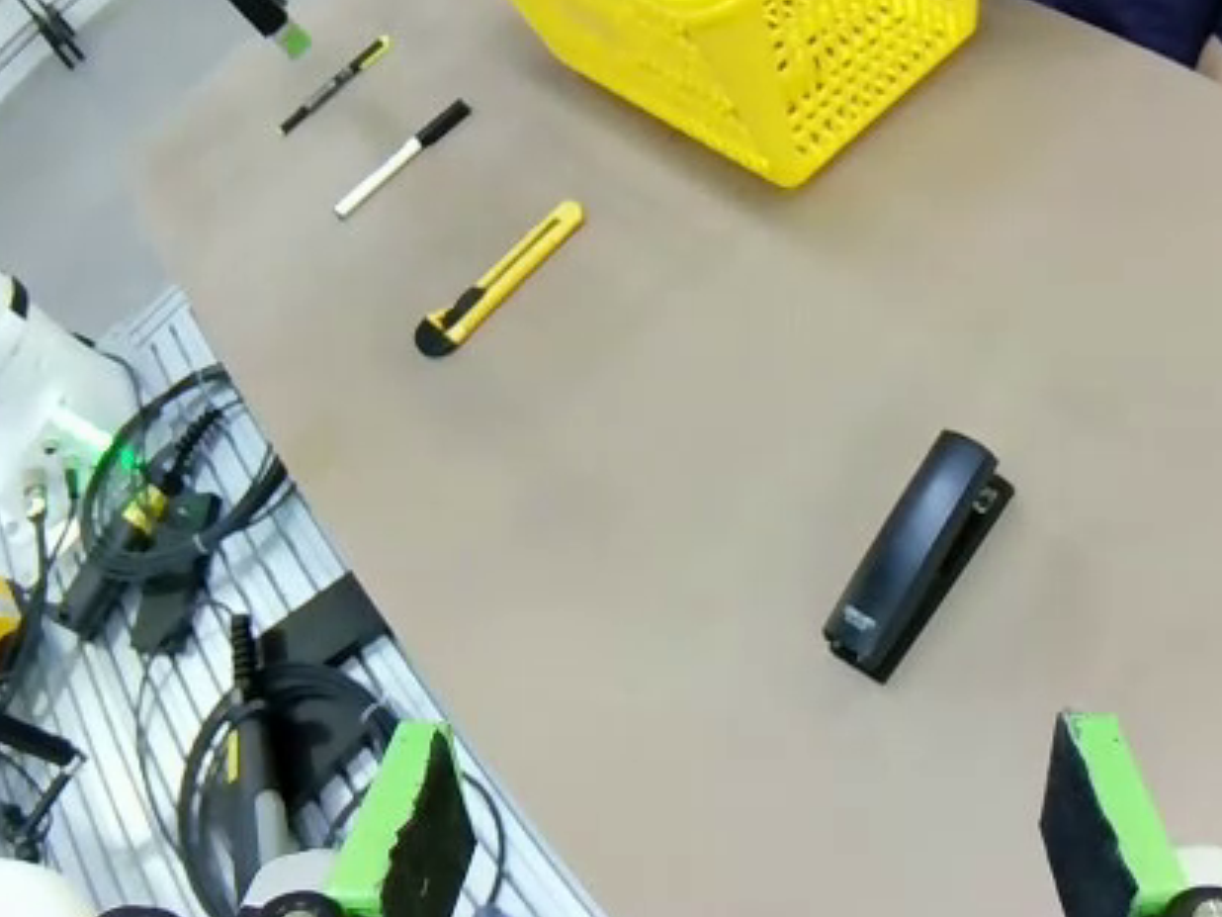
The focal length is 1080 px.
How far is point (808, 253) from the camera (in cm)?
64.9
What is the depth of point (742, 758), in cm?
49.8
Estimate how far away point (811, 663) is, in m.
0.513
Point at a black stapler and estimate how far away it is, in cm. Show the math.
Position in the image: (953, 500)
Endpoints: (848, 663), (986, 448)
Size in pixels = √((986 − 848)² + (663 − 448)²) = 255 px
Physical size ≈ 11.7 cm
Distance from the camera = focal length × physical size / size in pixels = 1080 × 11.7 / 255 = 49.6 cm
